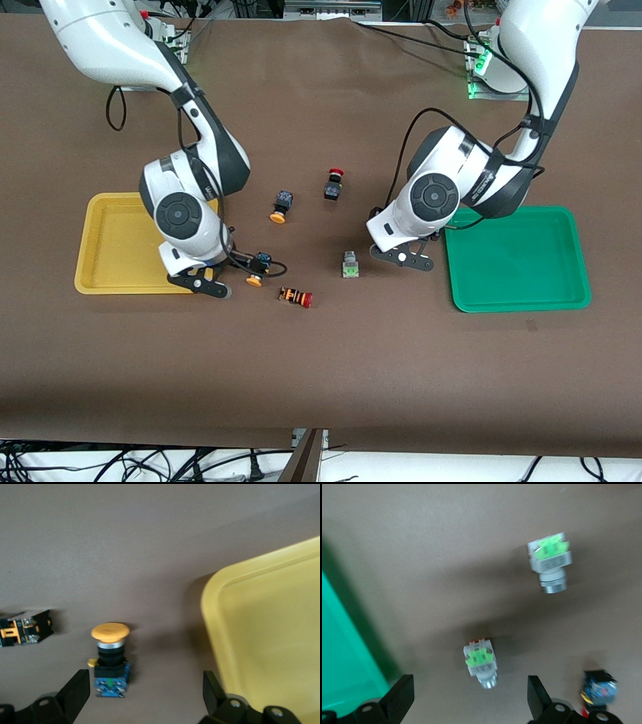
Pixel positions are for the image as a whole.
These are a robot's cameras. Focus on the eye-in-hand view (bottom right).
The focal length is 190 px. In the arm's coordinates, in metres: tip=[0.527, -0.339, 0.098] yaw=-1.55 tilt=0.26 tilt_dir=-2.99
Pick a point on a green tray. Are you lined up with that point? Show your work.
Green tray: at (342, 659)
Where the gripper would land: (472, 626)
Offset right in the picture ≈ -0.180 m
Offset up in the picture ≈ -0.038 m
Picture right, in the arm's axes = (cos(yaw), sin(yaw)) = (cos(-1.55), sin(-1.55)) = (0.021, -1.000)
Picture up, in the arm's axes = (-sin(yaw), cos(yaw)) = (1.000, 0.021)
Move = offset right · picture right + offset up · picture up = -0.180 · (0.021, -1.000) + (-0.038) · (1.000, 0.021) = (-0.042, 0.179) m
Goal = tip + move = (0.527, -0.339) + (-0.042, 0.179) = (0.485, -0.160) m
Length of the move = √((-0.042)² + 0.179²) = 0.184 m
Lined up (within 0.02 m)? 0.184 ≥ 0.02, so no
